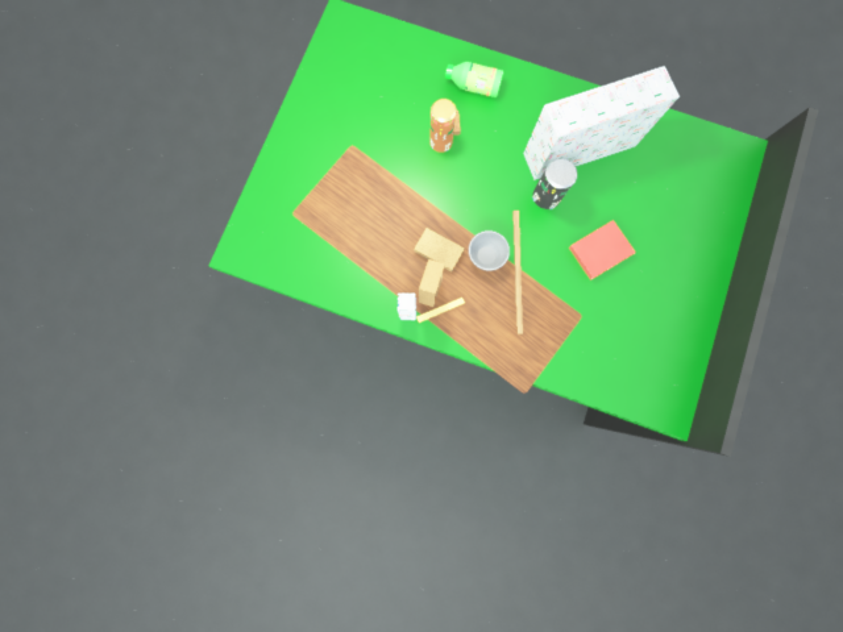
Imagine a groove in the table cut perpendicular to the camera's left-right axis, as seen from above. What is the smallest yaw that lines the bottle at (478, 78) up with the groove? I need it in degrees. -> Approx. 76 deg.
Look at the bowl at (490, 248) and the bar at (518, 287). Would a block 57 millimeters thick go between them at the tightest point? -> No.
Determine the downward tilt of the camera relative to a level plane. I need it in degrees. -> Approx. 81 deg.
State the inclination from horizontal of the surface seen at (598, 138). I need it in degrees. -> Approx. 90 deg.
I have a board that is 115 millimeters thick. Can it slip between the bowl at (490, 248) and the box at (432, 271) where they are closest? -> No.
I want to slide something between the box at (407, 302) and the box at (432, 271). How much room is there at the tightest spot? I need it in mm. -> Approx. 10 millimeters.
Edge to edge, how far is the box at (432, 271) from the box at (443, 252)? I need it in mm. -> Approx. 30 millimeters.
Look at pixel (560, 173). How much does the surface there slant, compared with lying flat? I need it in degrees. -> Approx. 0 deg.
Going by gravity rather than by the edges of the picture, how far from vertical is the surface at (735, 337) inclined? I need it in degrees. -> Approx. 0 deg.
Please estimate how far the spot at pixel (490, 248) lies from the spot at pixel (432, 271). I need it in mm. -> Approx. 220 millimeters.
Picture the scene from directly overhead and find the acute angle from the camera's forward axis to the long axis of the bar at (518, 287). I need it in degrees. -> Approx. 1 deg.
